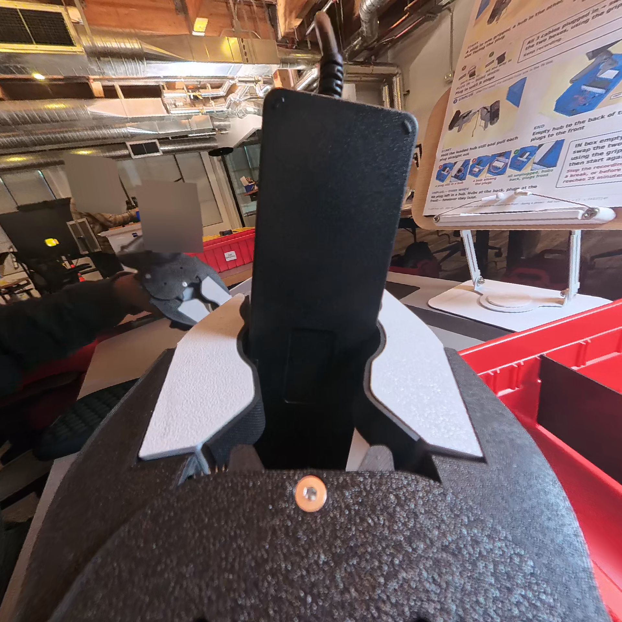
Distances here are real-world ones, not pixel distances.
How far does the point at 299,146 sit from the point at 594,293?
239.1cm

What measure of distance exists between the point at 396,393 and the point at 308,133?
0.251 ft

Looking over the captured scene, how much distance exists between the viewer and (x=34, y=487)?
389 millimetres

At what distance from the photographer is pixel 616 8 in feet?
0.94

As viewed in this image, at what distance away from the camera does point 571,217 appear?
0.994 feet

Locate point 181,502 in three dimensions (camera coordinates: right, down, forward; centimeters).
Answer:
(-2.4, 3.6, 4.8)

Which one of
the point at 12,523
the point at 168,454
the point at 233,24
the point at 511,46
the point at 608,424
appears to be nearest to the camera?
the point at 168,454

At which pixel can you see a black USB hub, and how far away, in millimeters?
[333, 208], 78 millimeters

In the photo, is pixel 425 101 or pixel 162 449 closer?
pixel 162 449

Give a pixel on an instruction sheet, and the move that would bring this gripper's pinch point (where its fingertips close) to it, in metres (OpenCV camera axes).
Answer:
(538,111), offset (0.299, -0.253, 0.198)

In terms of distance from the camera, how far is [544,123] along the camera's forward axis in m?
0.34

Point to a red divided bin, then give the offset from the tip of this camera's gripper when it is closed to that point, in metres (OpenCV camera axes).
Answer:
[555, 387], offset (0.205, 0.072, 0.074)

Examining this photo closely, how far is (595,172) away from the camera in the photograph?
0.975 ft

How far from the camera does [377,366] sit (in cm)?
8.3

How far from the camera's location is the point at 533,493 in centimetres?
5.3

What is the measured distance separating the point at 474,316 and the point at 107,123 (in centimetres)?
667.1

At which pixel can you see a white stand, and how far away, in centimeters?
(504, 299), 45.6 centimeters

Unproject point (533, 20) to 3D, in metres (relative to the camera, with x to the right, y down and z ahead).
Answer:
(0.297, -0.387, 0.348)

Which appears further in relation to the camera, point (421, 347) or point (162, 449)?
point (421, 347)

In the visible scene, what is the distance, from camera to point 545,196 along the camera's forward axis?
0.33 metres

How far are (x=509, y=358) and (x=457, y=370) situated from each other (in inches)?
7.31
